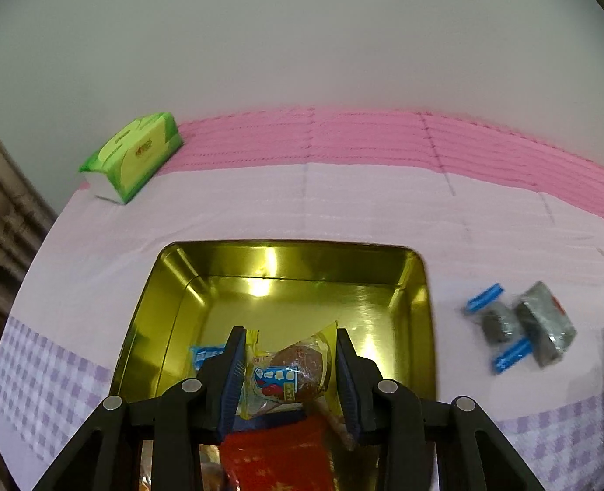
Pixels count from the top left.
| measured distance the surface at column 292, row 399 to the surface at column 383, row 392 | 4 cm |
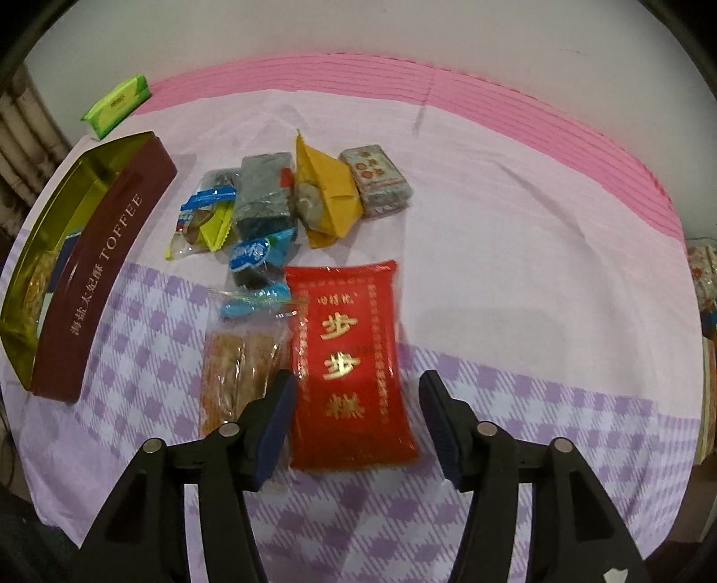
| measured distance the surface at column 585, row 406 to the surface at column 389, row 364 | 14 cm |
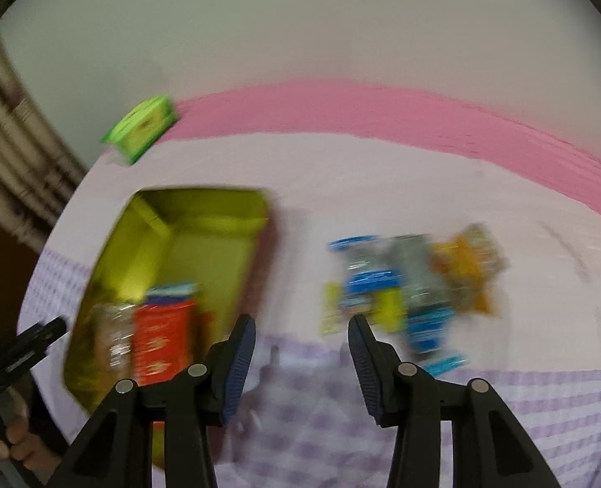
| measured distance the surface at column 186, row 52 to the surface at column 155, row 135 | 18 cm |
